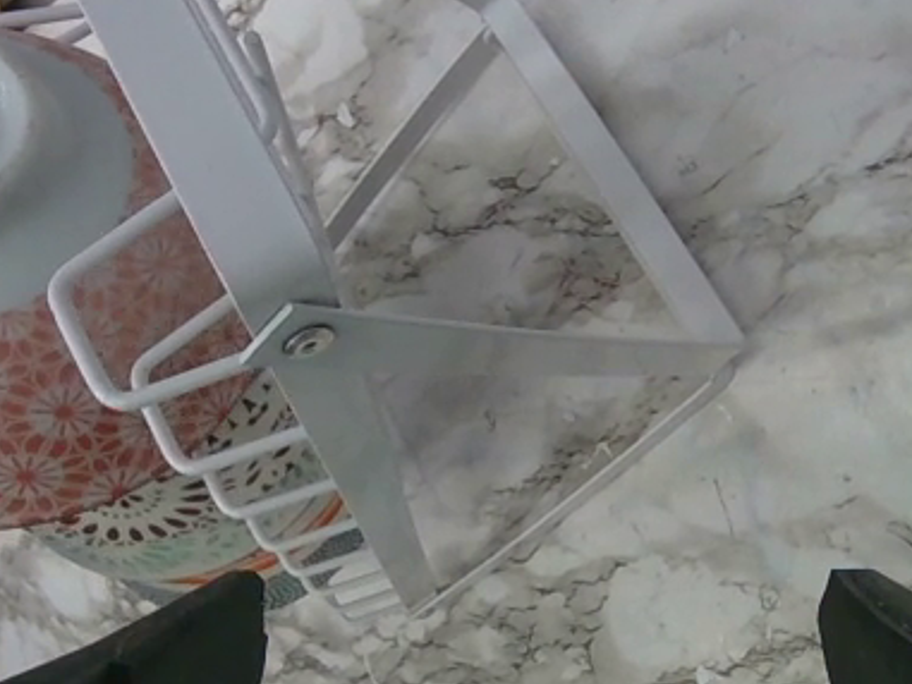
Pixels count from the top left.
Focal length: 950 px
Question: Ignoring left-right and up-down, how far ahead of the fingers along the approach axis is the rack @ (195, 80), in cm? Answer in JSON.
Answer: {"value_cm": 4.7}

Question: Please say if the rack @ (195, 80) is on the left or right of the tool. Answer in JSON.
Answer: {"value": "left"}

